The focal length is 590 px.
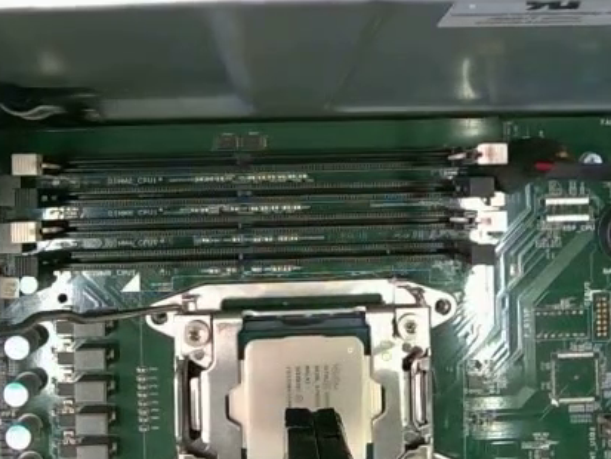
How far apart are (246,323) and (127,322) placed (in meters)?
0.040

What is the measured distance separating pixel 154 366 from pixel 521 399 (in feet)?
0.406

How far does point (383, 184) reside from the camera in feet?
0.638

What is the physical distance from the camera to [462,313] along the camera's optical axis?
200 millimetres

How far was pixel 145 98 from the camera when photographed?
169 mm

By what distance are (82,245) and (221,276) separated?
0.046 meters

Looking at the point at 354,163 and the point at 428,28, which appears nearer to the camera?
the point at 428,28

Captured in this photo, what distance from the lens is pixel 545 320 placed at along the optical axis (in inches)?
7.96

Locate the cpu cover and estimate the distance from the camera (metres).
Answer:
[414, 387], 0.194 metres

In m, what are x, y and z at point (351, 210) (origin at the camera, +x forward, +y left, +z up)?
(0.195, -0.015, 0.006)

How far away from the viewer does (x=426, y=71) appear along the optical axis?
0.131 m

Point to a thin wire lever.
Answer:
(113, 314)

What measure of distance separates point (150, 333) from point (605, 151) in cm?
16.6

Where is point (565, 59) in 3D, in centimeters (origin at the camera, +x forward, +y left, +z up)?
(12.1, -5.5, 3.6)

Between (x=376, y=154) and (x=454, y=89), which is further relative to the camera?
(x=376, y=154)

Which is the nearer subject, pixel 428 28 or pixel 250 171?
pixel 428 28

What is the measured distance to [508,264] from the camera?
0.657 feet

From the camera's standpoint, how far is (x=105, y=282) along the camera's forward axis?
192 millimetres

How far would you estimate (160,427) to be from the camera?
0.196 meters
